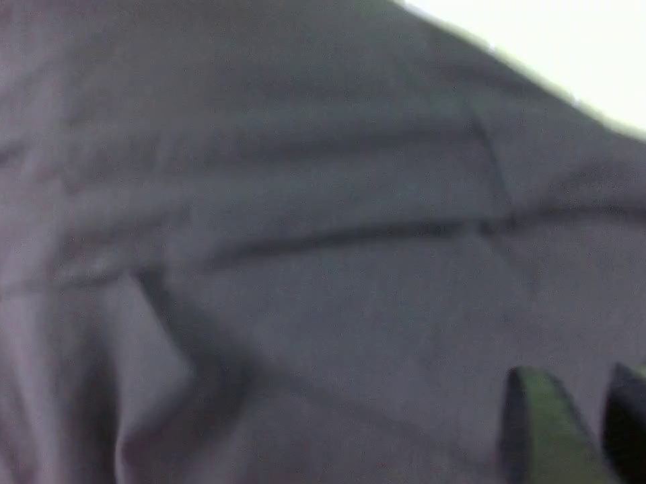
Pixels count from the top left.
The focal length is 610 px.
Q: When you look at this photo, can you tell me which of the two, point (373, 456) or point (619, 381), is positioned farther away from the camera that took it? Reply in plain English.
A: Depth comparison of point (373, 456) and point (619, 381): the farther is point (373, 456).
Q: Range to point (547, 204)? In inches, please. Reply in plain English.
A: Judging by eye, point (547, 204) is 10.5 inches from the camera.
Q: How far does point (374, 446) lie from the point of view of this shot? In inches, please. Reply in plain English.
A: Seen from the camera, point (374, 446) lies at a depth of 10.4 inches.
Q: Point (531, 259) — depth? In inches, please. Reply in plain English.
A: The camera is separated from point (531, 259) by 10.6 inches.
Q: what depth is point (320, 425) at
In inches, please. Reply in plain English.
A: The depth of point (320, 425) is 10.6 inches.
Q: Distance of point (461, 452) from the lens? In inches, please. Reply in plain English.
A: The camera depth at point (461, 452) is 10.2 inches.
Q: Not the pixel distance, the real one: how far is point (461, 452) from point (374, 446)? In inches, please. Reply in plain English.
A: A straight line from point (461, 452) to point (374, 446) would be 1.5 inches long.
